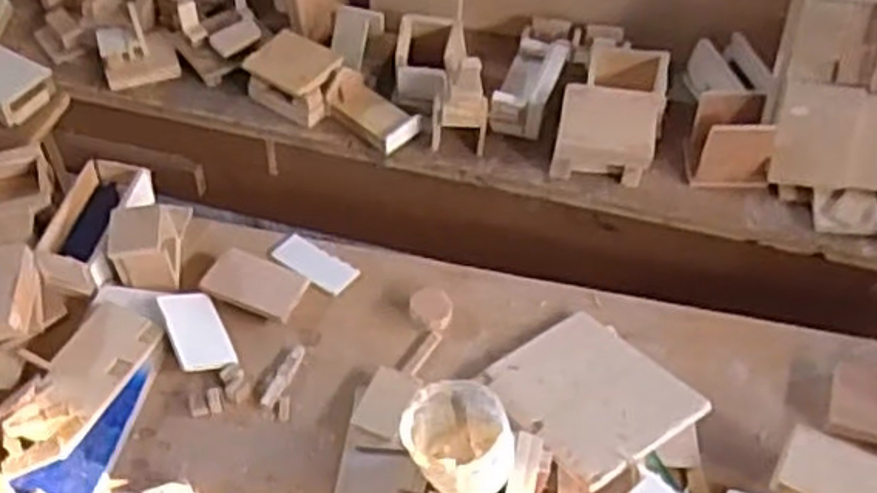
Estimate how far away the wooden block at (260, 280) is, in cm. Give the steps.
Opposite edges: (209, 267), (300, 302)
Actual span ≈ 8.7 cm
Span in pixels = √((300 - 209)² + (302 - 267)²) = 97 px
Focal length ≈ 920 px
Distance from the camera = focal length · actual span / span in pixels = 920 · 8.7 / 97 = 82.5 cm
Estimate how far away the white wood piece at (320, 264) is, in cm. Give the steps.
Opposite edges: (278, 243), (350, 285)
Actual span ≈ 7.6 cm
Span in pixels = √((350 - 278)² + (285 - 243)²) = 83 px
Distance from the camera = focal length · actual span / span in pixels = 920 · 7.6 / 83 = 84.2 cm
